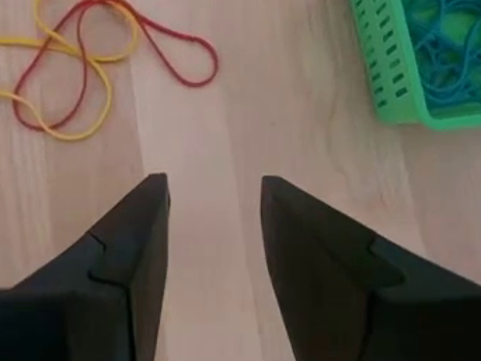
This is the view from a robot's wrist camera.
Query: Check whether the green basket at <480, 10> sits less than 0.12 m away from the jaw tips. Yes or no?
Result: No.
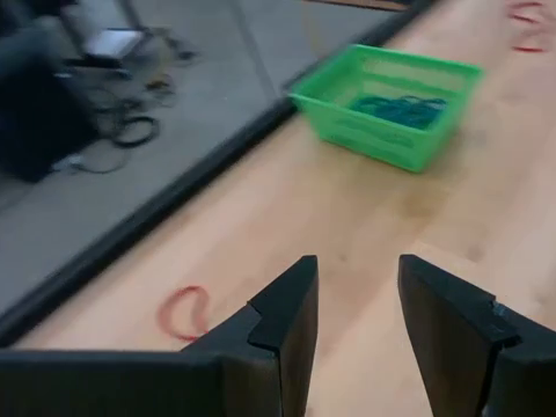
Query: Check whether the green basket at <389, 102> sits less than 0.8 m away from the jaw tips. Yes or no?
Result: Yes.
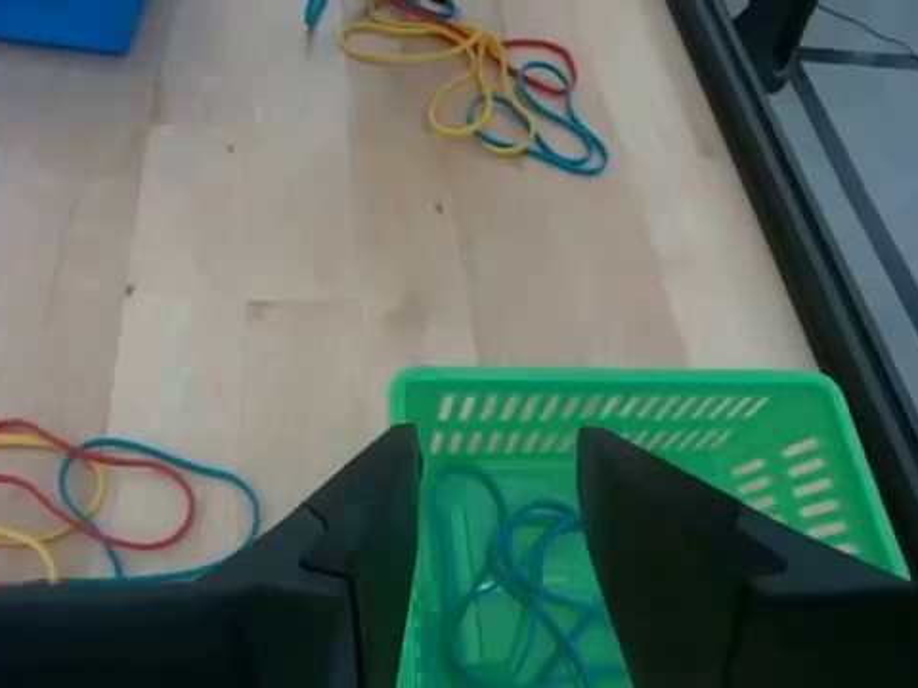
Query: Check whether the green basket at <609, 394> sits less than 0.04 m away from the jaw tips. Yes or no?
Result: No.
